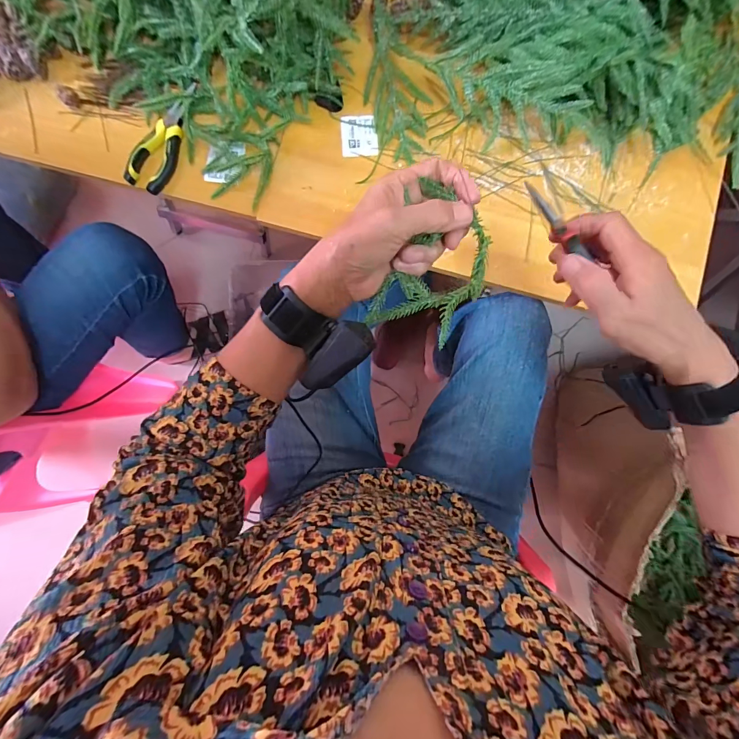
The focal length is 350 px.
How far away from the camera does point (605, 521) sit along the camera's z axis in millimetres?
548

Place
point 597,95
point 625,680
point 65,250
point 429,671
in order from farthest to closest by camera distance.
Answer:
point 65,250 → point 597,95 → point 625,680 → point 429,671

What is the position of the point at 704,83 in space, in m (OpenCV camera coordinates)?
(0.448, -0.383, 0.469)

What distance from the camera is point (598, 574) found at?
1.708 ft

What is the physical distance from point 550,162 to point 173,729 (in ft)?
2.078

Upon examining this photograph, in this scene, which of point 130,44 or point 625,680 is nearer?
point 625,680

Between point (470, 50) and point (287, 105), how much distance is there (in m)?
0.237

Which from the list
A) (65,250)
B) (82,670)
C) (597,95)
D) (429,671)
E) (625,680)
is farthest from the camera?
(65,250)

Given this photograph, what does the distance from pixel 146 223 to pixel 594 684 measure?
137.0cm

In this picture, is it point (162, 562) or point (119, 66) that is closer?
point (162, 562)

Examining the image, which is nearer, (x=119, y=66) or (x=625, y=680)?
(x=625, y=680)

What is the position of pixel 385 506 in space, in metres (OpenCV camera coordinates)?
(0.015, 0.135, 0.347)

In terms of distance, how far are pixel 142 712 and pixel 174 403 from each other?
0.664ft

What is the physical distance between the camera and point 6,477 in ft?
2.037

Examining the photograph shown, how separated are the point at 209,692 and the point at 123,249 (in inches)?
22.22

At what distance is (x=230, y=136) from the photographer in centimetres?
46.0

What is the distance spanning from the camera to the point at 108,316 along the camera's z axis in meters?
0.536

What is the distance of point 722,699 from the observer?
0.692 ft

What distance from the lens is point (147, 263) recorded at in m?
0.542

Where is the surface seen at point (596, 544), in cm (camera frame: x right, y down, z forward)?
(35.2, 27.1, 54.4)

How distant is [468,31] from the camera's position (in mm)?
445

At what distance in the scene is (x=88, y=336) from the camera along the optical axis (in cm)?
53.1

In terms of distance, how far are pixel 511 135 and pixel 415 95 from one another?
0.142 metres
